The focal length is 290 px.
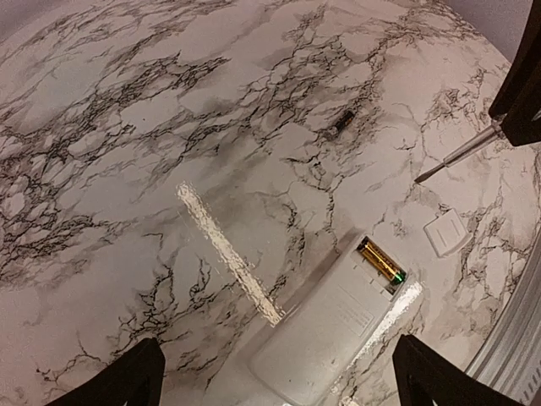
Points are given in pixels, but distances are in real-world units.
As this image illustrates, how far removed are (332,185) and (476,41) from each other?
1.625ft

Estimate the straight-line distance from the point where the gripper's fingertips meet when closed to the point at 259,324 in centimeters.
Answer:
9.9

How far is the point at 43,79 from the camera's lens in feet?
0.77

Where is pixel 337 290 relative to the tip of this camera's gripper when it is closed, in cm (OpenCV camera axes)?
(4.1, 0.2, 9.2)

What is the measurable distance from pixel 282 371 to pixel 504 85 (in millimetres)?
209

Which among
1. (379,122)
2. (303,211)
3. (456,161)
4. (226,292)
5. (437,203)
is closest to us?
(456,161)

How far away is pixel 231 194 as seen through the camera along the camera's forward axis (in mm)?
218

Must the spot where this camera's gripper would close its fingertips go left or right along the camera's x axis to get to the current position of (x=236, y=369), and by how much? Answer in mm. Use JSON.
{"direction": "left", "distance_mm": 28}

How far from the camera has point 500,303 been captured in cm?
21.7

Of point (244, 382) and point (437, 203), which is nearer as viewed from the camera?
point (244, 382)

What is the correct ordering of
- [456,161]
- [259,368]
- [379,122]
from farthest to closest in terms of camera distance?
[379,122], [259,368], [456,161]

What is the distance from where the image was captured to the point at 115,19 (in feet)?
0.92

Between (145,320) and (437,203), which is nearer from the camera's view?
(145,320)

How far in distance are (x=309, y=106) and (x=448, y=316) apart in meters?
0.23

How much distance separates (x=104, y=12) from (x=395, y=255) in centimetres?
46.9

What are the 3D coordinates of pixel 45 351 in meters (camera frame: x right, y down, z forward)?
(-0.178, 0.110, 0.152)

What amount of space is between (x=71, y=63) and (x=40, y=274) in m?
0.24

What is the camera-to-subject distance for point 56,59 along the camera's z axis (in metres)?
0.25

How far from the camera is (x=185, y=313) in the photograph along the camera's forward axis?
18.3cm

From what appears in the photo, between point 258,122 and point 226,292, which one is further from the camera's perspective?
point 258,122

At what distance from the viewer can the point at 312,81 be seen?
0.895 ft

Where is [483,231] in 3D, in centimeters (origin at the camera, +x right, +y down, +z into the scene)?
(21.6, 2.3, 24.2)

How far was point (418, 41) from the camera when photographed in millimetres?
345

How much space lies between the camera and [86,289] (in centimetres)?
17.6

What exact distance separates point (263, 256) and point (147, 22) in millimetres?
319

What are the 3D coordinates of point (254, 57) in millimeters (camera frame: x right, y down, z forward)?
(-23, -161, 275)

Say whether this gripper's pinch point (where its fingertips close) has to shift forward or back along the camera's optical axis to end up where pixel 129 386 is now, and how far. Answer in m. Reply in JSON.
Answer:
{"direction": "back", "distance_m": 0.025}
